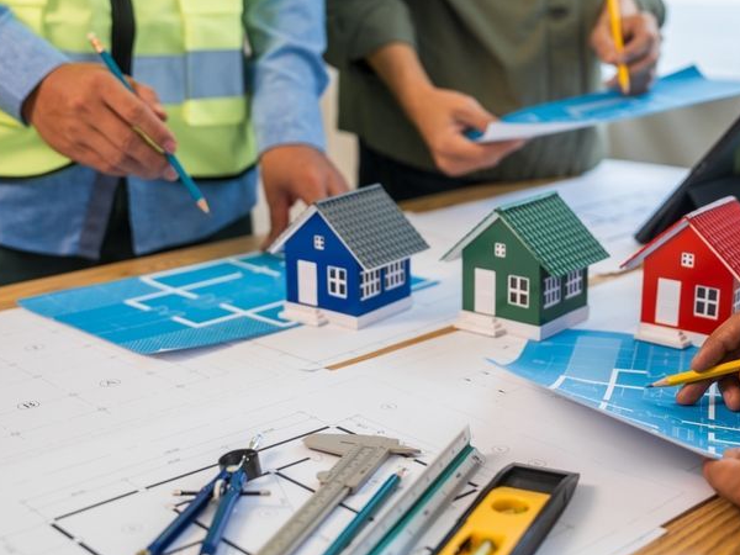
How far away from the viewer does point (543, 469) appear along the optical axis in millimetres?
764

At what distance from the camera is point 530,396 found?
0.95m

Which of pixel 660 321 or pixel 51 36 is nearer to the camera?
pixel 660 321

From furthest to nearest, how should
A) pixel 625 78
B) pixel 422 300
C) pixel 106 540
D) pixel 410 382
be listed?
pixel 625 78 → pixel 422 300 → pixel 410 382 → pixel 106 540

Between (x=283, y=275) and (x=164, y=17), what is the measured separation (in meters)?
0.36

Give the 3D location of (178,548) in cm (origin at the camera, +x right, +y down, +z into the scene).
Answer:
(-12, 17, 70)

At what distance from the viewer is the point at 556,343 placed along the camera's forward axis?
1.07m

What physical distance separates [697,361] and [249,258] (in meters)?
0.68

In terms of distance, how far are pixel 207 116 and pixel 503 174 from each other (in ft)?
1.86

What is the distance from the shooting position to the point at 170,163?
1.23 meters

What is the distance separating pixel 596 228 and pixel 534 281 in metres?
0.48

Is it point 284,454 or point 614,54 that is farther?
point 614,54

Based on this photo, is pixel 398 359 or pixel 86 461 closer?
pixel 86 461

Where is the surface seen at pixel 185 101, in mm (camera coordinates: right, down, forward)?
(-235, -224, 1434)

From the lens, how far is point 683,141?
7.82 feet

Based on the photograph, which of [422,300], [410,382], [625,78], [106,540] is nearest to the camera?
[106,540]

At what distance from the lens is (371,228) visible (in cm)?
116

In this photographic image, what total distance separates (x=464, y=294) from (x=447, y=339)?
60 millimetres

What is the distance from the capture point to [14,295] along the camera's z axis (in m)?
1.25

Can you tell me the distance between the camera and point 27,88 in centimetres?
121

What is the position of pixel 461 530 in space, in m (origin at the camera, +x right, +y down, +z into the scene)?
(0.06, 0.16, 0.68)

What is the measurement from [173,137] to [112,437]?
42cm

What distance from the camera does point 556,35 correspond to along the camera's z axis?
178 centimetres
